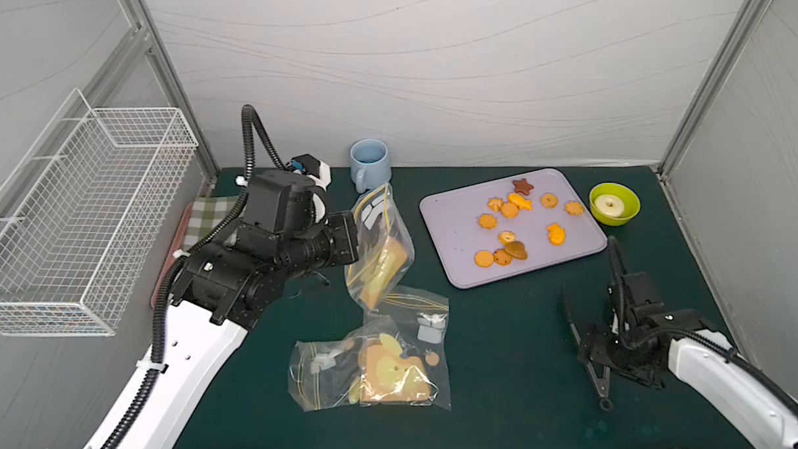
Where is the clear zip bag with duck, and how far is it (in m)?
(375, 364), 0.861 m
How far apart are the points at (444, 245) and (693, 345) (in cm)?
57.6
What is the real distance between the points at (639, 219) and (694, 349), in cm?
56.2
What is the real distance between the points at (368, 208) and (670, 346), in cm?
45.9
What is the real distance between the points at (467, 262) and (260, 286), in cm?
65.6
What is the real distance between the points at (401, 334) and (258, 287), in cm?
49.9
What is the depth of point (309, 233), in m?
0.54
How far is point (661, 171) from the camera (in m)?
1.26
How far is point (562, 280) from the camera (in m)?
1.05
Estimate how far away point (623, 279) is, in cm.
70.8
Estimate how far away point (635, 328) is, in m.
0.64
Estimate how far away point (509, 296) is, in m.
1.00
